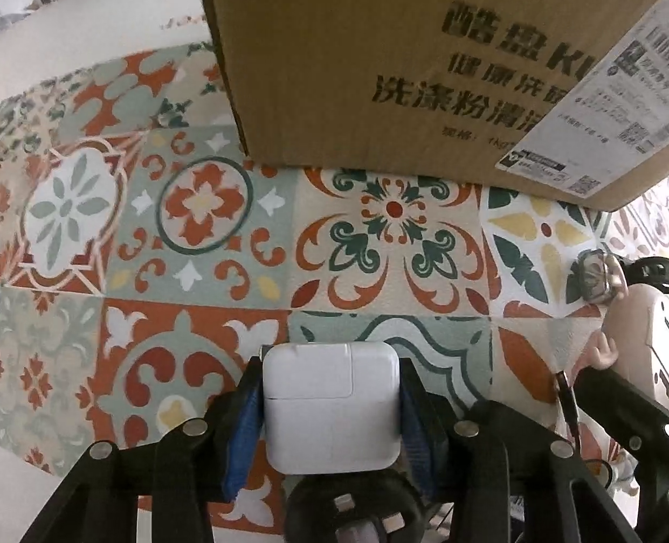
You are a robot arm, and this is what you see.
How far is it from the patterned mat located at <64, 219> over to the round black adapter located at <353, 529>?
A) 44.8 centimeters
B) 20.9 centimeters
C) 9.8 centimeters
B
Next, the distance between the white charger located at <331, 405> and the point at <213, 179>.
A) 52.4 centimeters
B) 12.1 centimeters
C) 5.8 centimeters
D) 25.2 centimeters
B
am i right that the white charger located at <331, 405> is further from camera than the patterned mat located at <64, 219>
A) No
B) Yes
A
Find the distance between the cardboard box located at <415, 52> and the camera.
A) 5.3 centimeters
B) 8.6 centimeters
B
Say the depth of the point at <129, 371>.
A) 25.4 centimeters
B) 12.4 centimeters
B
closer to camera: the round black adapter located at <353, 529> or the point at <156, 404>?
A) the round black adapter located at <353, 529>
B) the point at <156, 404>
A
